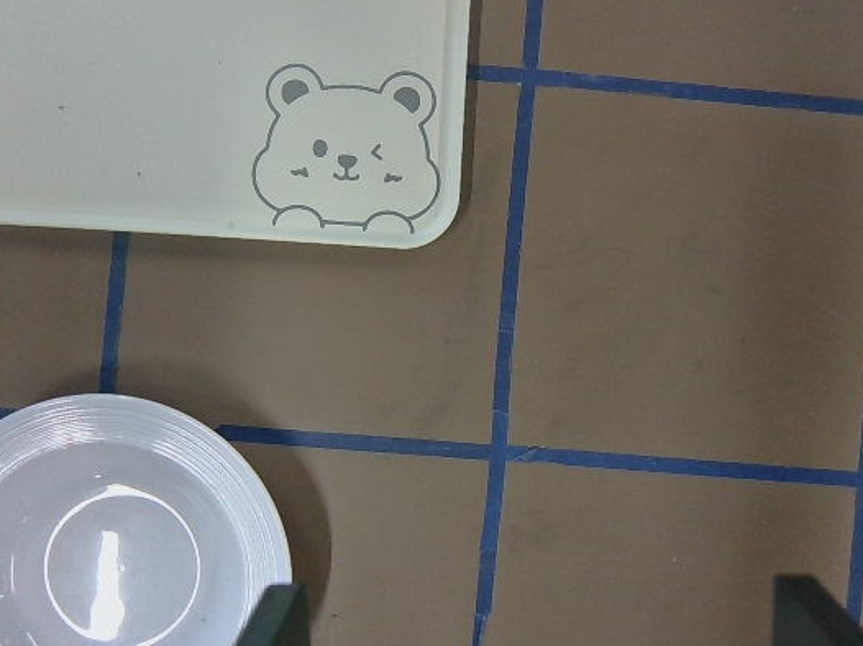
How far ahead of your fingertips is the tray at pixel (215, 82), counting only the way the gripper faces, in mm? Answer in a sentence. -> The forward offset of the tray at pixel (215, 82) from the gripper's fingertips along the approach axis is 335 millimeters.
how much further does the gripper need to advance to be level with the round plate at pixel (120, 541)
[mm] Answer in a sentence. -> Moving straight along its axis, the tool tip reaches the level of the round plate at pixel (120, 541) after 297 millimeters.
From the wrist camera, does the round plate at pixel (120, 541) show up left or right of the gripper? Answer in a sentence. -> Relative to my fingers, the round plate at pixel (120, 541) is on my left.
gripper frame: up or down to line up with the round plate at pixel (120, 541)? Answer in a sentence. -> In the gripper's frame, pointing straight at the round plate at pixel (120, 541) requires the gripper to move down.
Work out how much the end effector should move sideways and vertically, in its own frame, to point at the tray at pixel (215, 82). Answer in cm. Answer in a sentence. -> The alignment correction needed for the tray at pixel (215, 82) in the end effector's frame is 17.7 centimeters left and 17.0 centimeters up.
